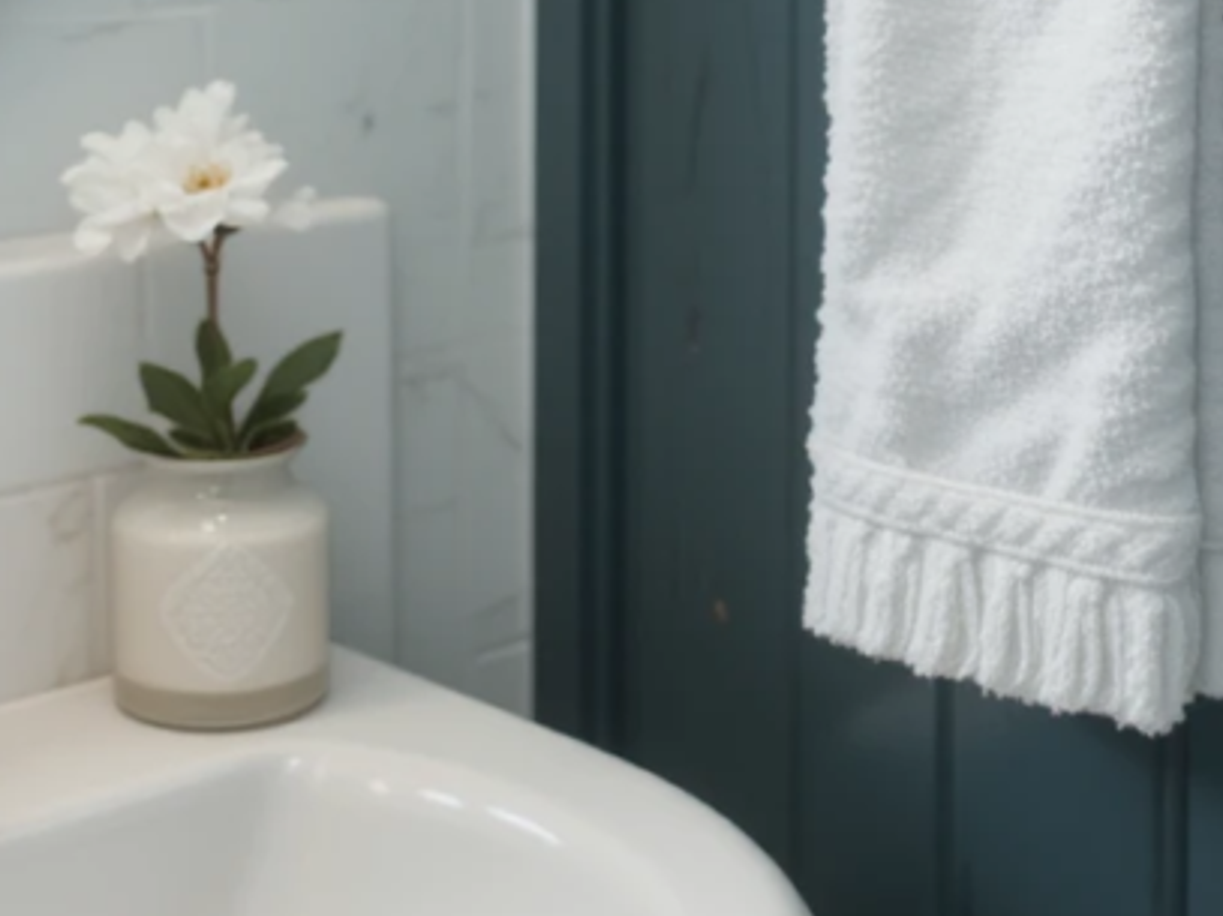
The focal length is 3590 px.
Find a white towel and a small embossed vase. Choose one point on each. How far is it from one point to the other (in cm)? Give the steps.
White towel: pixel (1029, 211), depth: about 122.1 cm
Small embossed vase: pixel (220, 593), depth: about 130.0 cm
Difference across the image: about 31.9 cm
Depth difference = 130.0 - 122.1 = 7.9 cm
Straight-line distance = sqrt(difference across the image^2 + depth difference^2) = sqrt(31.9^2 + 7.9^2) = 32.9 cm
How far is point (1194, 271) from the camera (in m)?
1.21
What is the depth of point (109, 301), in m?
1.37
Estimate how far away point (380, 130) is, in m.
1.50
